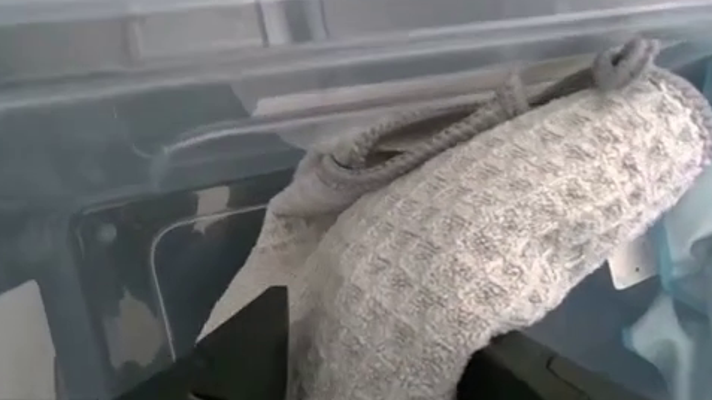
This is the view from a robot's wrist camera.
[request] Would you say the point at <544, 84> is behind the grey waffle-weave towel seen at <478, 235>, depth-wise, from the camera's view?
[reply] Yep
[request] Please report the distance between the lens and the point at <370, 233>. [centimetres]
[reply] About 9.1 centimetres
[request] What's the distance from my viewpoint to the point at <291, 381>? [centimetres]
[reply] About 9.0 centimetres
